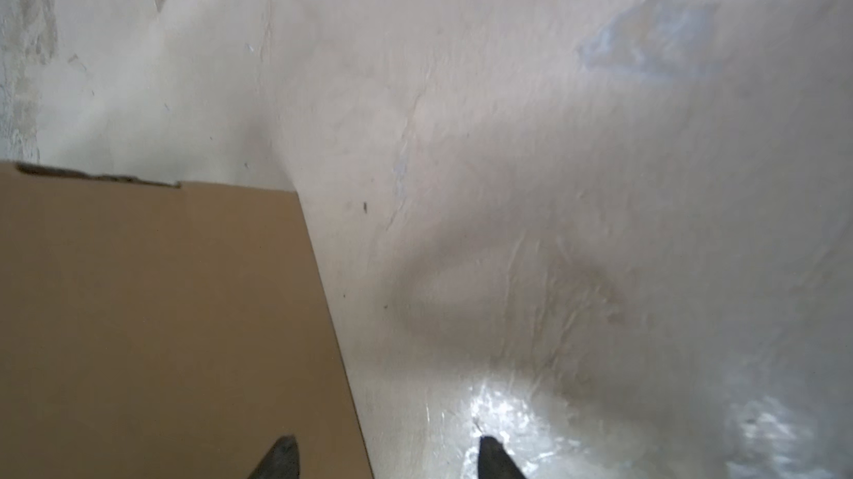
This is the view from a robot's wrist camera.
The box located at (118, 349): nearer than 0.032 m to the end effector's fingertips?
No
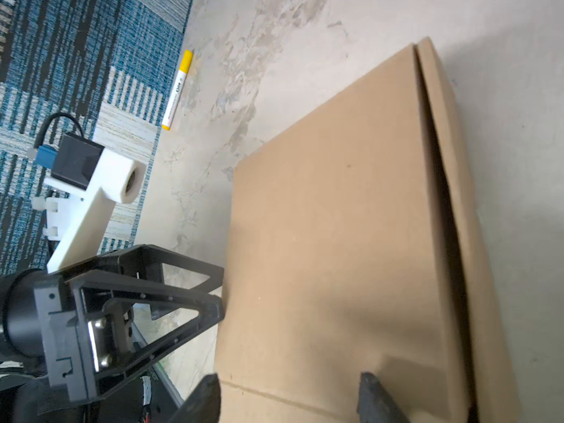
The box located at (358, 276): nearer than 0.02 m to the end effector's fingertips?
No
